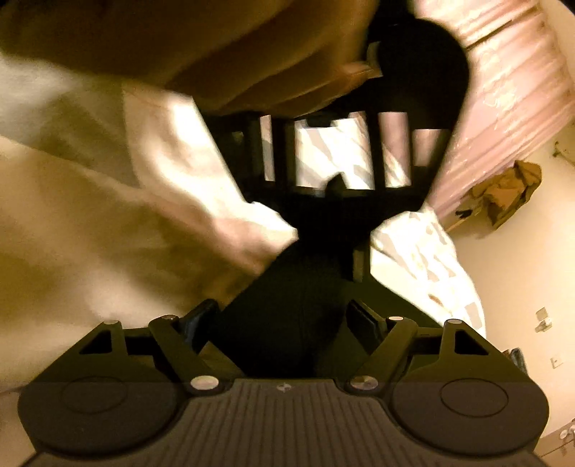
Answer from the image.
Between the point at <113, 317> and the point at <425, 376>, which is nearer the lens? the point at <425, 376>
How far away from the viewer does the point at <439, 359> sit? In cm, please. around 6.1cm
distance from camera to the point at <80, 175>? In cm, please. around 10.6cm
